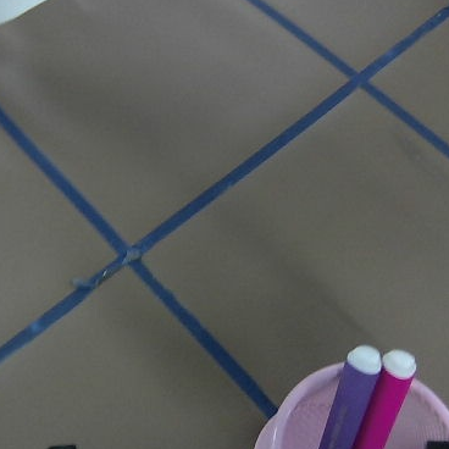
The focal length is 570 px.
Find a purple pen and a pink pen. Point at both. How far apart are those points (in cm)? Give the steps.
Purple pen: pixel (361, 369), depth ≈ 25.2 cm
Pink pen: pixel (399, 366), depth ≈ 25.0 cm
Gap in the image plane ≈ 1.6 cm
Depth gap = 25.2 - 25.0 = 0.2 cm
Straight-line distance = sqrt(gap in the image plane^2 + depth gap^2) = sqrt(1.6^2 + 0.2^2) = 1.6 cm
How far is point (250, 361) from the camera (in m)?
0.370
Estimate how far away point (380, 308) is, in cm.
38.7
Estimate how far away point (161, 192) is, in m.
0.401
